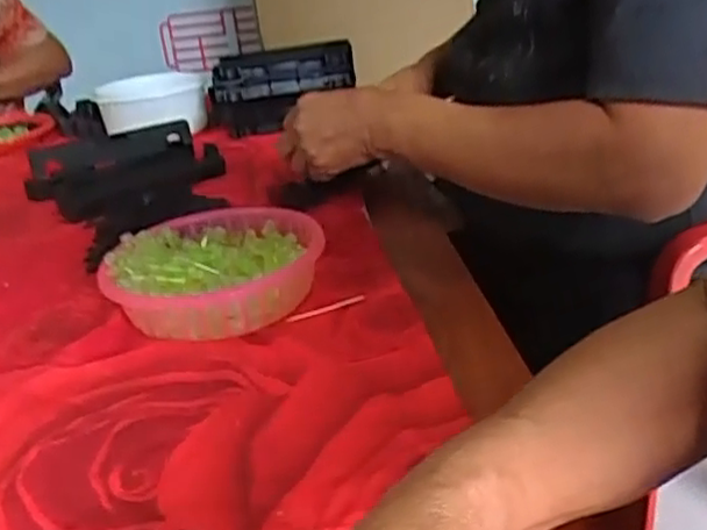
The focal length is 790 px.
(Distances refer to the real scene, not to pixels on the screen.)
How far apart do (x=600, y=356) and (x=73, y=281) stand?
1.639ft

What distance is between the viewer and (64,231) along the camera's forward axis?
0.826 meters

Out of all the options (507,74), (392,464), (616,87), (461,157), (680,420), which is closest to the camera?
(680,420)

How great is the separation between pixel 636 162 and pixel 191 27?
1800 mm

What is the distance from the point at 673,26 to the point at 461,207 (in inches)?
11.08

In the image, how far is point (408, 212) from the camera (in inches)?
31.92

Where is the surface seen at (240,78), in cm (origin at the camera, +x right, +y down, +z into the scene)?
(-15.3, -25.3, 107.5)

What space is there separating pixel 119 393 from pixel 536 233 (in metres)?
0.389

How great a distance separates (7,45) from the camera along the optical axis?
4.268ft

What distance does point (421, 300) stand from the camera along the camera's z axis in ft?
1.998

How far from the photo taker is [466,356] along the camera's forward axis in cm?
51.5

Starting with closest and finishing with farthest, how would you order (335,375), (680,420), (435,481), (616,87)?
(435,481)
(680,420)
(335,375)
(616,87)

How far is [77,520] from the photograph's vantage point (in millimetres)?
421

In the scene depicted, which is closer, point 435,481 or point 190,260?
point 435,481

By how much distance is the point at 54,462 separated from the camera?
466 millimetres

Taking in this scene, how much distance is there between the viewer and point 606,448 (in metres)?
0.308

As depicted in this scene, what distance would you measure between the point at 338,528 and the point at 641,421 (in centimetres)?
15.7

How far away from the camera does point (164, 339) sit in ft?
1.874

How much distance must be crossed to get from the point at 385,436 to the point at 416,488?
0.647 feet

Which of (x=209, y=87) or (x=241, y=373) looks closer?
(x=241, y=373)

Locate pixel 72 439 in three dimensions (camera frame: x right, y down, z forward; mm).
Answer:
(-171, 106, 487)

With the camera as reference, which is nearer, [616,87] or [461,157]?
[616,87]

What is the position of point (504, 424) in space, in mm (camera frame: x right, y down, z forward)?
(56, 59, 290)
